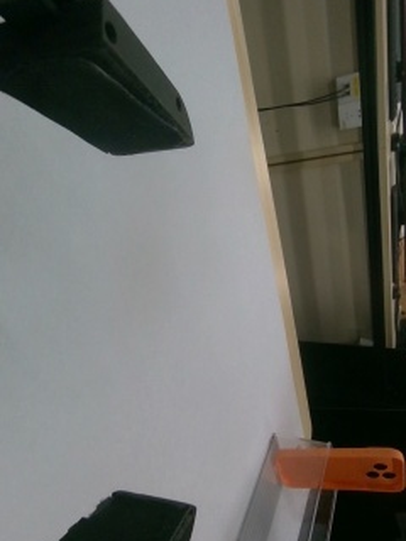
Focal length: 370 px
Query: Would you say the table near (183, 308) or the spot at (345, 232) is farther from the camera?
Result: The spot at (345, 232).
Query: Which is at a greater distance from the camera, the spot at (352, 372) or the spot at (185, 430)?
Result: The spot at (352, 372).
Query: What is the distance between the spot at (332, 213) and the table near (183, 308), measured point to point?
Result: 1371 millimeters.
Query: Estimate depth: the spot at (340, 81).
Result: 1239 millimeters.
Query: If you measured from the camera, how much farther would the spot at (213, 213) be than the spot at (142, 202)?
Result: 87 millimeters.
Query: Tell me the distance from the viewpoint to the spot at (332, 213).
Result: 1518 millimeters.
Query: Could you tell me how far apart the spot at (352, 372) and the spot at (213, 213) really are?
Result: 1280 millimeters.
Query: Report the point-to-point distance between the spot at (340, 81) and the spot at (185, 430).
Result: 1304 millimeters.
